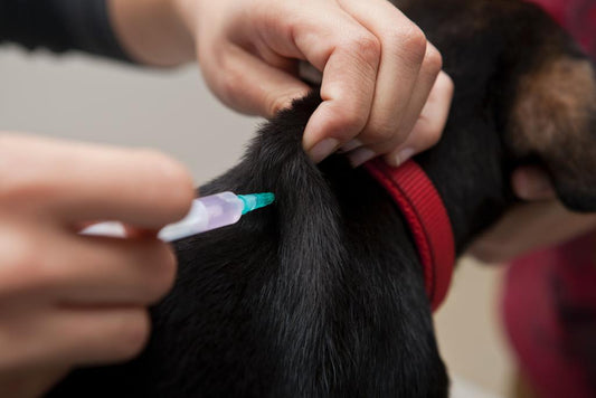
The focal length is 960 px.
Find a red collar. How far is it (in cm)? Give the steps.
Pixel: (422, 221)
Opposite edges: (399, 167), (446, 293)
Size in pixels = √((446 − 399)² + (293 − 167)²) = 134 px
Real size ≈ 6.9 cm
Depth = focal length × real size / size in pixels = 960 × 6.9 / 134 = 49.4 cm
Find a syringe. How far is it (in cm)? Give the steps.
Pixel: (198, 215)
Opposite edges: (82, 233), (274, 199)
Size in pixels = √((274 − 82)² + (233 − 199)²) = 195 px
Real size ≈ 8.1 cm
Depth = focal length × real size / size in pixels = 960 × 8.1 / 195 = 39.9 cm
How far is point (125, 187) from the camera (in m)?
0.33
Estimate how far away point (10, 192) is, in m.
0.33
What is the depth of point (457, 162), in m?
0.53
